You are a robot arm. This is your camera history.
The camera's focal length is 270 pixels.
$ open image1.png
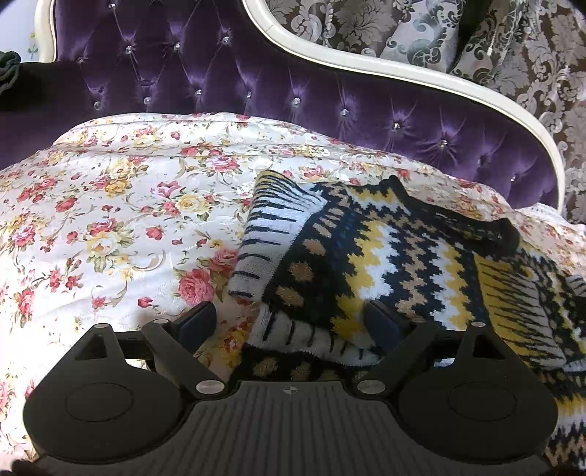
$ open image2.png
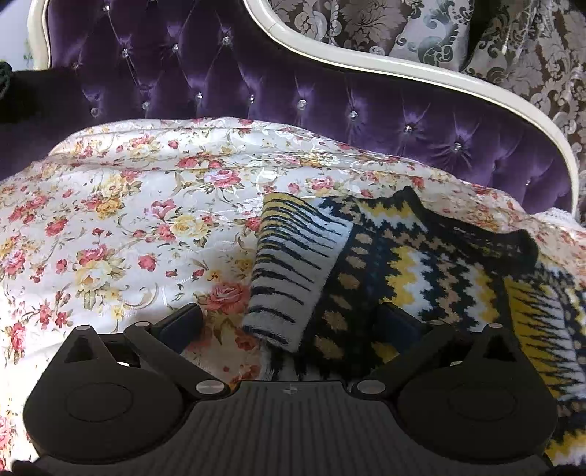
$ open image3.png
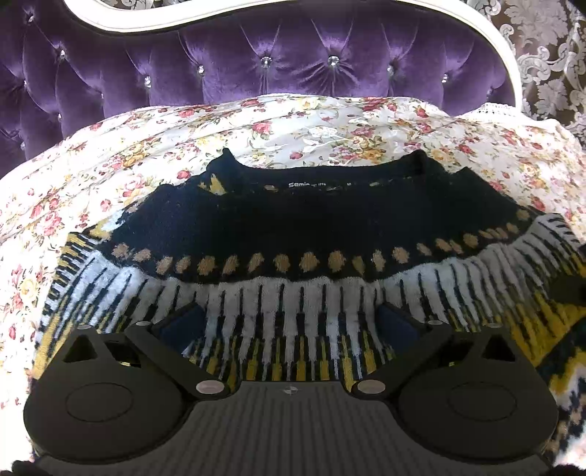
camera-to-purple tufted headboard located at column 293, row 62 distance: 0.310 m
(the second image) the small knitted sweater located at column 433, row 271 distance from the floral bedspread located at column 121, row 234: 0.222 m
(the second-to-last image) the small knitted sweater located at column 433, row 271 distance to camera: 0.164 m
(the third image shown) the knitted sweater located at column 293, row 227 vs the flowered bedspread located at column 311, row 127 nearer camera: the knitted sweater
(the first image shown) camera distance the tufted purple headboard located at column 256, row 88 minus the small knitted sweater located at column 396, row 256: 0.263 m
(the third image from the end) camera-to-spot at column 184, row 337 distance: 0.102 m
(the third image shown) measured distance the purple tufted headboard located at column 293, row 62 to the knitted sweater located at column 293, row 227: 0.279 m
